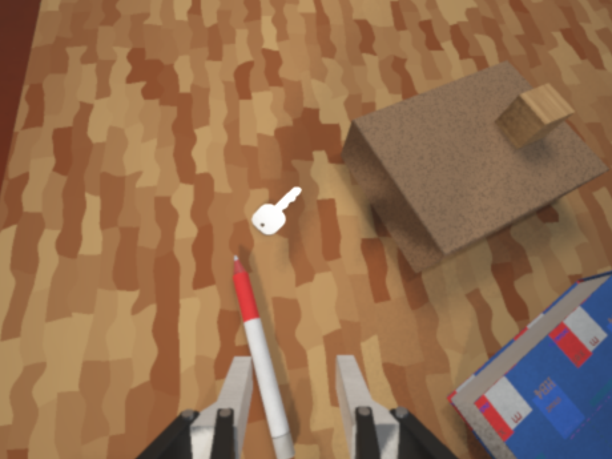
Could you check which is nearer to the camera, the marker at (262,365) or the key at (273,214)?
Answer:
The marker
The box at (459,165) is how far from the camera?
Answer:
Roughly 0.25m
Report the depth value at the cube at (534,115).
Answer:
Roughly 0.24m
What depth does the camera see the point at (33,193) at?
Answer:
Roughly 0.26m
